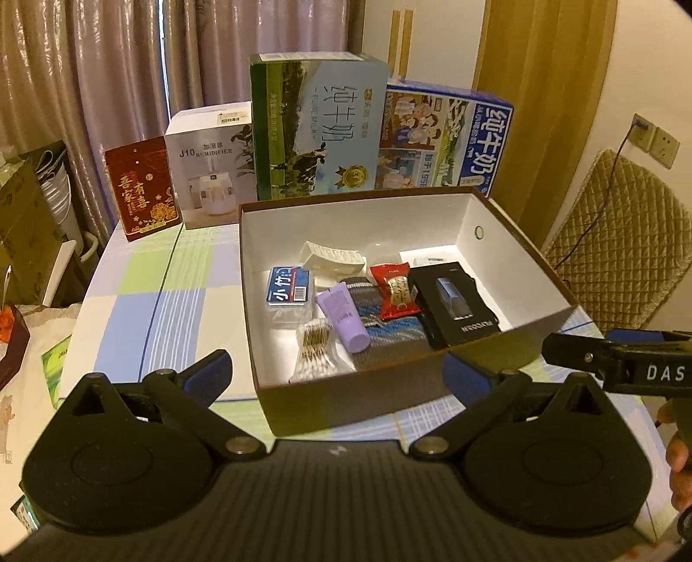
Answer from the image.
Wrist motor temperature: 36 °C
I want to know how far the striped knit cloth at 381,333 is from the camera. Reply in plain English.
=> 0.363 m from the camera.
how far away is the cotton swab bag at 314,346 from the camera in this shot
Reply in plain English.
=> 0.344 m or so.
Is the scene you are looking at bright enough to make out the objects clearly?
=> Yes, well lit
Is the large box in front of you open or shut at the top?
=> Open
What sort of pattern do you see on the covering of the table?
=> It has a pattern of pale green, blue and cream blocks with thin lines.
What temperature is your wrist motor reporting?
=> My wrist motor is reporting 36 °C.
